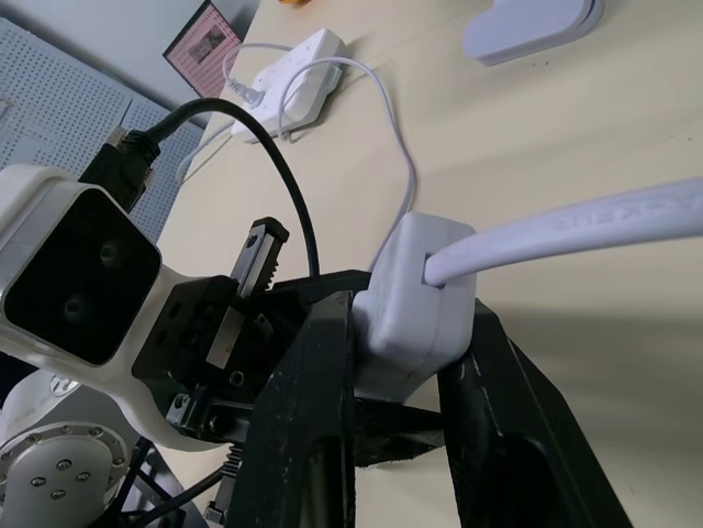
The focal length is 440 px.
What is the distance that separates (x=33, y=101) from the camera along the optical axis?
0.976 metres

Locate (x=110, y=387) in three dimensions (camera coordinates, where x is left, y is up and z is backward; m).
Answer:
(0.073, -0.038, -0.132)

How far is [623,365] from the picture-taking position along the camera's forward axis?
15.5 centimetres

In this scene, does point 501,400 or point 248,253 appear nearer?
point 501,400

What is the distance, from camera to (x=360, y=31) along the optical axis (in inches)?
16.34

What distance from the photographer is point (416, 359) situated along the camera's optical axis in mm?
73

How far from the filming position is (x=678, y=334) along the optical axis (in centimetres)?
14.6

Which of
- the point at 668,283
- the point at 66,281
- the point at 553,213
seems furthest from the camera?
the point at 668,283

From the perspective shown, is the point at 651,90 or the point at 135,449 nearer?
the point at 651,90

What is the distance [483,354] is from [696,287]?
0.125m

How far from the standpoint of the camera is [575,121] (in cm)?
20.6

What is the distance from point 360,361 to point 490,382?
2.4 cm

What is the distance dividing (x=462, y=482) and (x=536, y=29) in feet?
0.820

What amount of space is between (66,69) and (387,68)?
99.1 cm

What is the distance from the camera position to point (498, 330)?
7.7cm

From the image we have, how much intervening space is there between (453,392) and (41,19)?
127.0cm

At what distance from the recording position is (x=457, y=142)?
0.259 metres

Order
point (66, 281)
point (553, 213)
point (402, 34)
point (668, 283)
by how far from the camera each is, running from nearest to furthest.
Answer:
1. point (553, 213)
2. point (66, 281)
3. point (668, 283)
4. point (402, 34)

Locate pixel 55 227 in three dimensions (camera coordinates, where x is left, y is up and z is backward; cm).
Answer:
(7.4, 0.9, -10.9)

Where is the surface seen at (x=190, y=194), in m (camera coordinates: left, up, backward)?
(0.228, 0.102, -0.636)

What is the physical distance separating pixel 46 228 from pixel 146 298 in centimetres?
4.3

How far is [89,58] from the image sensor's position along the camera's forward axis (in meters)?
1.049

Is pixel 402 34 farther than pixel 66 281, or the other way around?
pixel 402 34
